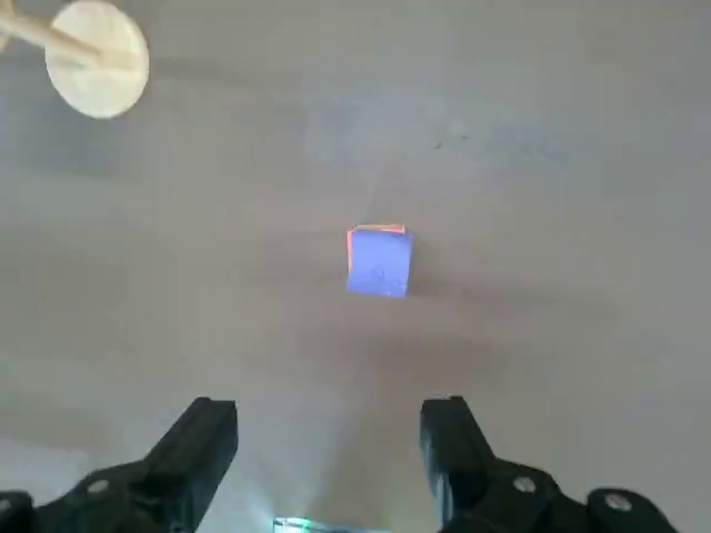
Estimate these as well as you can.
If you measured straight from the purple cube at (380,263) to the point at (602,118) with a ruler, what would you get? 14 inches.
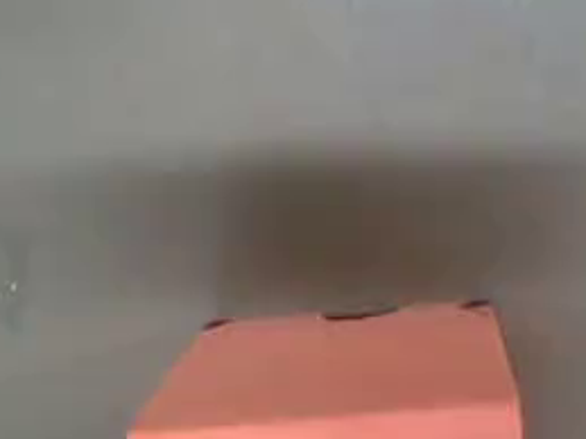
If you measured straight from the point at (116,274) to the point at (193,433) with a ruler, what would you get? 3 inches.
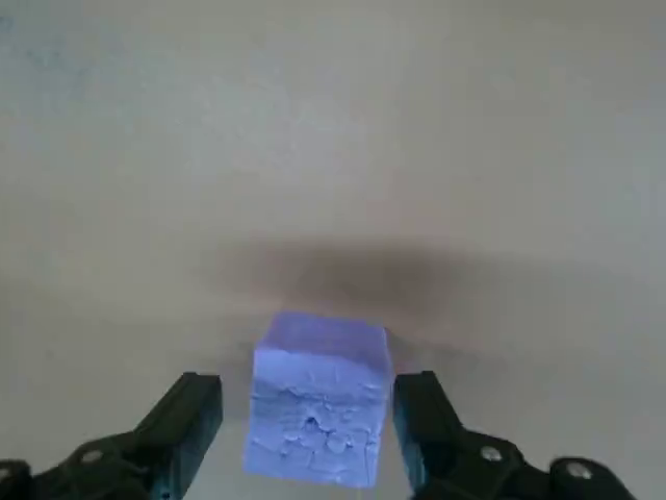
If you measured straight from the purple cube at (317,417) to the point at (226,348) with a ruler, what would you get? 3 inches.
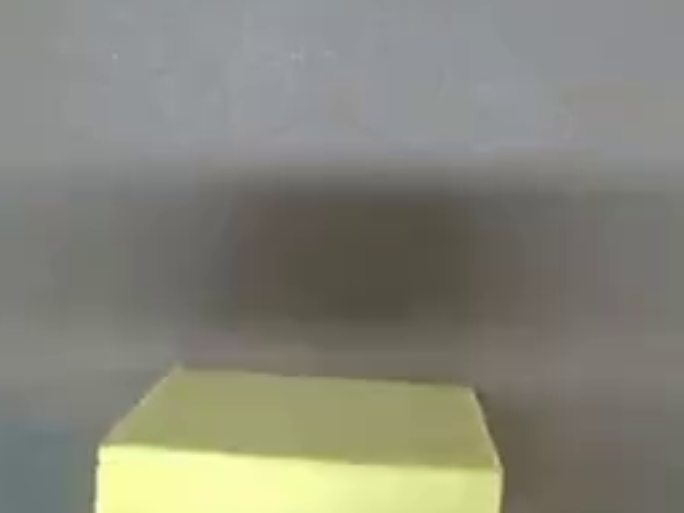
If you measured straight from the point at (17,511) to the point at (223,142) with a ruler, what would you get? 3 inches.
